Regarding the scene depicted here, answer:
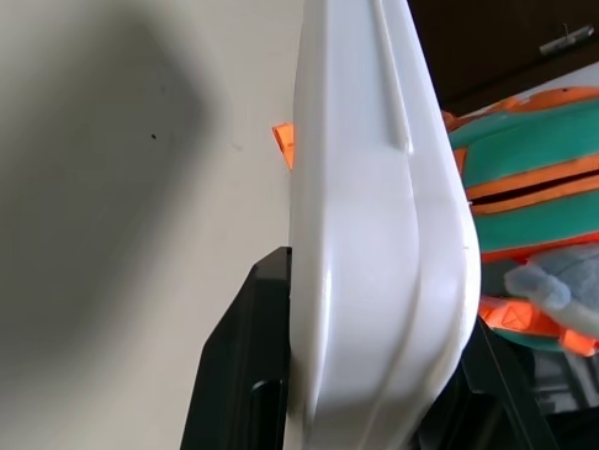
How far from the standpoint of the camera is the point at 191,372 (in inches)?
8.88

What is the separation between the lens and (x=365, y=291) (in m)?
0.073

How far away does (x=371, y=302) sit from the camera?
0.239ft

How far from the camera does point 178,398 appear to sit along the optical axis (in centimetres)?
21.6
